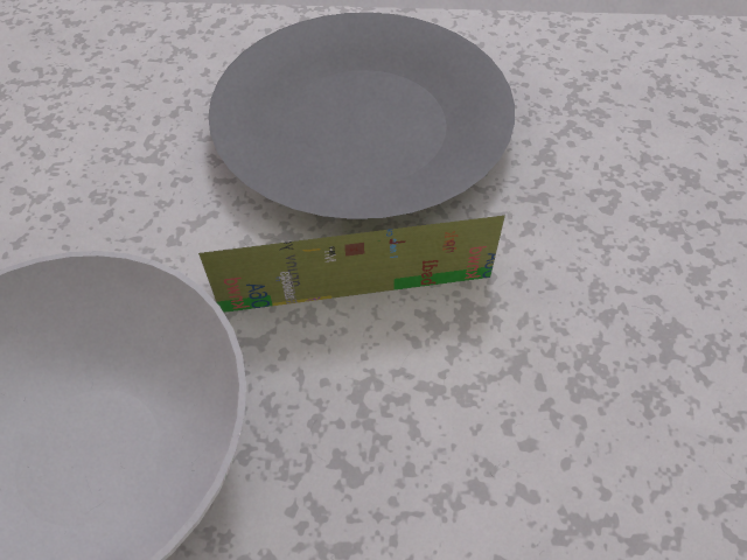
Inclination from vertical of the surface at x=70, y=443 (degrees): 90°
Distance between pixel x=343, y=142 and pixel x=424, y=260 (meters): 0.124 m
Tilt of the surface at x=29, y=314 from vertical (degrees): 34°
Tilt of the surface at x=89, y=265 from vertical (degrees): 15°
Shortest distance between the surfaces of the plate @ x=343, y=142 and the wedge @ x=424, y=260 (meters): 0.018 m
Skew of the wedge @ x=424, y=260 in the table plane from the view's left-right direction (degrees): 9°
